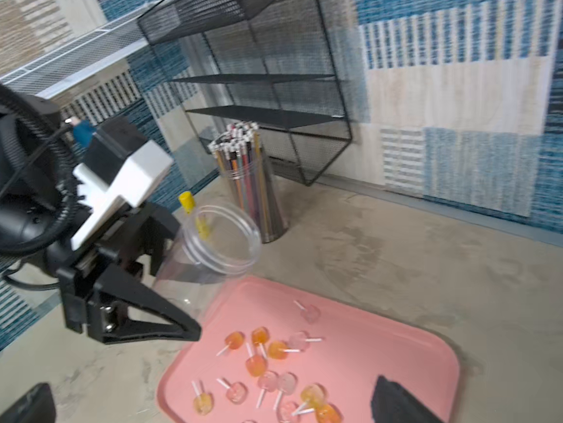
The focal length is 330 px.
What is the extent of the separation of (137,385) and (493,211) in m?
0.56

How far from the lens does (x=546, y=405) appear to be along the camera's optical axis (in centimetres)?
33.8

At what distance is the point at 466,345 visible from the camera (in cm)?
39.0

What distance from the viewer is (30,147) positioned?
0.670 feet

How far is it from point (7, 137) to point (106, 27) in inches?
21.86

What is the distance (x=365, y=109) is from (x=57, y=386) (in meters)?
0.66

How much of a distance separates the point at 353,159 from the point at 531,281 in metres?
0.31

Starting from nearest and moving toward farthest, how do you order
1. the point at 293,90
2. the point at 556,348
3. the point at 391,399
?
the point at 391,399 → the point at 556,348 → the point at 293,90

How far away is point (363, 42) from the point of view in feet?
1.71

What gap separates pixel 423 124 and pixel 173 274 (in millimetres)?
447

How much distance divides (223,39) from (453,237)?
1.796 ft

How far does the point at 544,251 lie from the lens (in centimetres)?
45.6

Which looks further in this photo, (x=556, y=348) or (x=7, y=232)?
(x=556, y=348)

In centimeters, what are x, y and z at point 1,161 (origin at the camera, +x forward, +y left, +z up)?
(20.4, 20.4, 3.4)

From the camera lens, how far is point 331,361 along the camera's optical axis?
0.40 meters

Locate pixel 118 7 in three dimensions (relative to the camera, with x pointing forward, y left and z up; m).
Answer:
(0.648, 0.345, 0.403)

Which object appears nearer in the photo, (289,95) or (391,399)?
(391,399)

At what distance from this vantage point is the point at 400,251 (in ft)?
1.66

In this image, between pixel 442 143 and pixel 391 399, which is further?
pixel 442 143

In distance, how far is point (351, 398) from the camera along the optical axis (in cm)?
36.6

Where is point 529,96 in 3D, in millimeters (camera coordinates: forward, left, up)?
(434, -269, 119)

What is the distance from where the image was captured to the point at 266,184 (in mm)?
548

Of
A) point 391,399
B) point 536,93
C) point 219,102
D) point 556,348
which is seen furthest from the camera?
point 219,102
